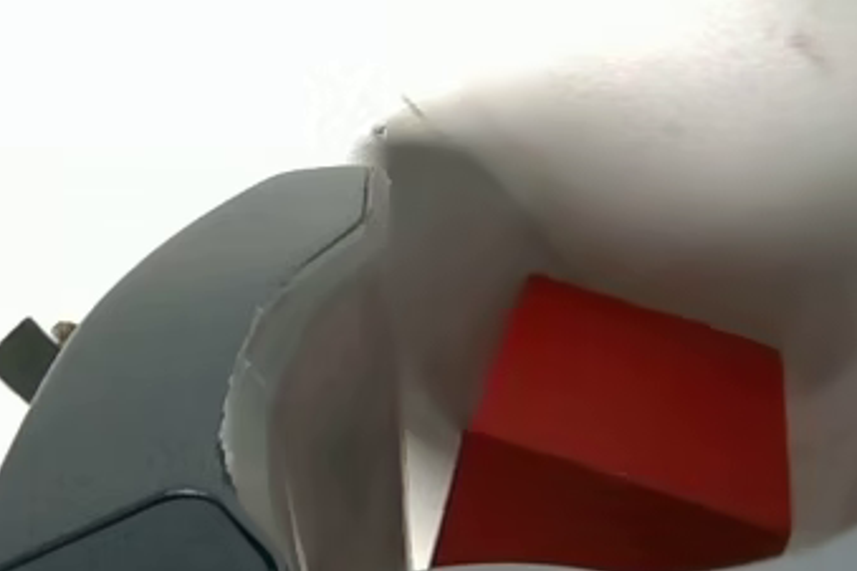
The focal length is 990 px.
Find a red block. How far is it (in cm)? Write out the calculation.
Position in the image: (625, 438)
Edges: (475, 418), (790, 495)
Span in the image = sqrt((790 - 475)^2 + (495 - 418)^2) = 324 px
Real span: about 3.9 cm
Distance from the camera = focal length * real span / span in the image = 990 * 3.9 / 324 = 11.9 cm
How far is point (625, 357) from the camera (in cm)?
13.8
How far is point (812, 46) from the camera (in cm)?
12.5
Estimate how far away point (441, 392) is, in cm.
17.0
